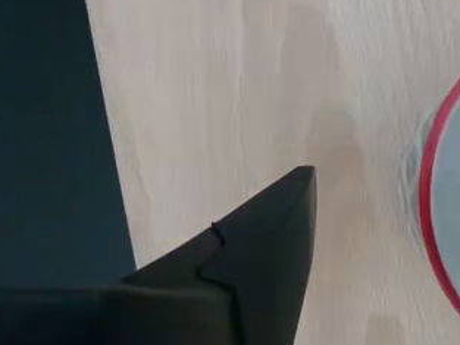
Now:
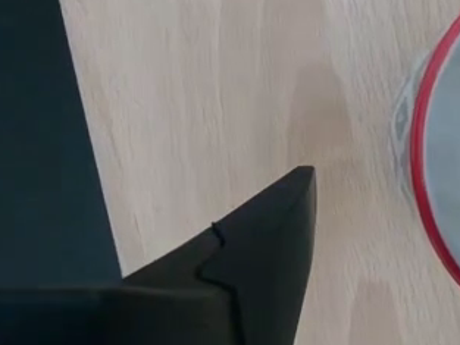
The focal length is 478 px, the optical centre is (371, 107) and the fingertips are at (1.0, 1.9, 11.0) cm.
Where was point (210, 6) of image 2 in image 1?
[233, 53]
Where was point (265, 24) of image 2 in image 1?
[283, 69]
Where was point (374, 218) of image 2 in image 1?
[384, 253]
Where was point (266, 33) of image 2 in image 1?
[284, 77]
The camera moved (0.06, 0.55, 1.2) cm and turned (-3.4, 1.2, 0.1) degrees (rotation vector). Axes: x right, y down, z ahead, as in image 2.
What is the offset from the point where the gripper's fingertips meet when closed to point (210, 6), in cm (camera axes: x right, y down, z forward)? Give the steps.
Same point in image 1: (233, 53)
Lens distortion: small
Corrected for the turn = (233, 53) rotated by (3.4, -1.2, -0.1) degrees = (221, 24)
Shift in y = 24 − 6 = 18 px
Pixels from centre = 24 − 107 = -83 px
Depth = (focal length × move down − pixels from centre × move ahead) ÷ shift = (478 × 0.55 − (-83) × 1.2) ÷ 18 = (262.9 − (-99.6)) ÷ 18 = 362.5 ÷ 18 = 20.1 cm
Right of the camera = (x − centre x) × depth ÷ focal length = (210 − 371) × 20.1 ÷ 478 = -6.8 cm
Down from the camera = (y − centre y) × depth ÷ focal length = (6 − 107) × 20.1 ÷ 478 = -4.2 cm
Offset = (right, down, depth) − fingertips = (-6.8, -4.2, 20.1) − (1.0, 1.9, 11.0) = (-7.8, -6.1, 9.1) cm
Between the fingers? no
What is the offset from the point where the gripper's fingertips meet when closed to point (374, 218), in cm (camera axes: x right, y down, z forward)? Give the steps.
Same point in image 1: (384, 253)
Lens distortion: small
Corrected for the turn = (384, 253) rotated by (3.4, -1.2, -0.1) degrees = (374, 222)
Shift in y = 222 − 218 = 4 px, too small to triangulate
Depth by eye ≈ 20.1 cm
Right of the camera = (x − centre x) × depth ÷ focal length = (374 − 371) × 20.1 ÷ 478 = 0.1 cm
Down from the camera = (y − centre y) × depth ÷ focal length = (218 − 107) × 20.1 ÷ 478 = 4.7 cm
Offset = (right, down, depth) − fingertips = (0.1, 4.7, 20.1) − (1.0, 1.9, 11.0) = (-0.9, 2.8, 9.1) cm
Between the fingers? no
